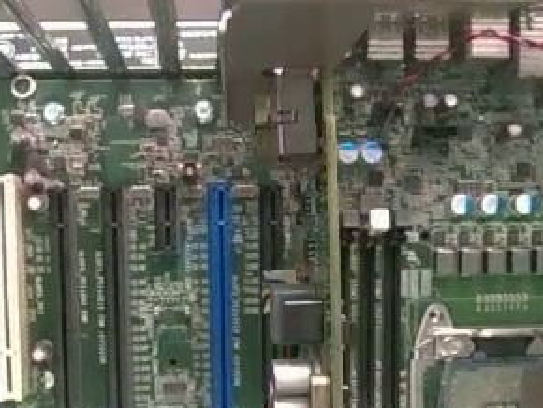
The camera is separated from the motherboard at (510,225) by 30.5 centimetres.
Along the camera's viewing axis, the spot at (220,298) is 28.6 centimetres out.
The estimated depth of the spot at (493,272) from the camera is 29.7 centimetres.
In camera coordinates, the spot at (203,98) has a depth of 29.7 centimetres.
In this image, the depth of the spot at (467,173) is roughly 30.5 centimetres.
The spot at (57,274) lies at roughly 28.5 centimetres from the camera.
